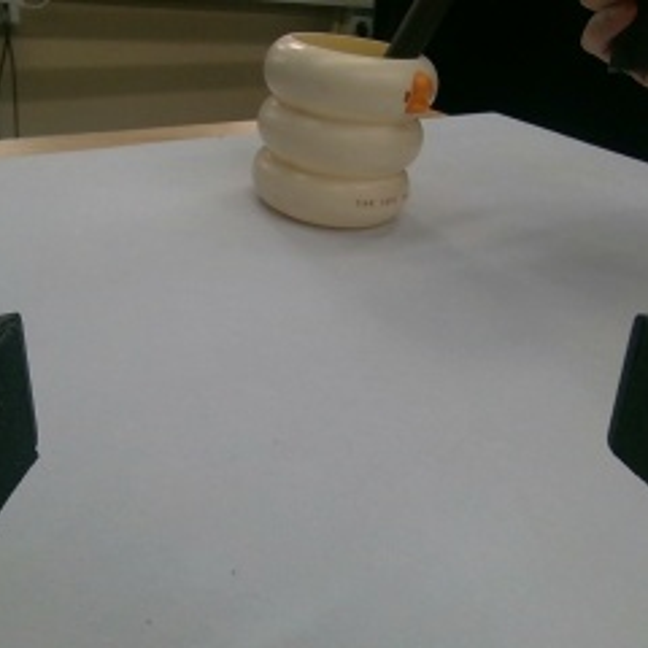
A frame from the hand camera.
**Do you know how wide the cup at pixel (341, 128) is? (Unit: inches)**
roughly 3.8 in

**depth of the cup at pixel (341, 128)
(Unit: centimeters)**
roughly 32.5 cm

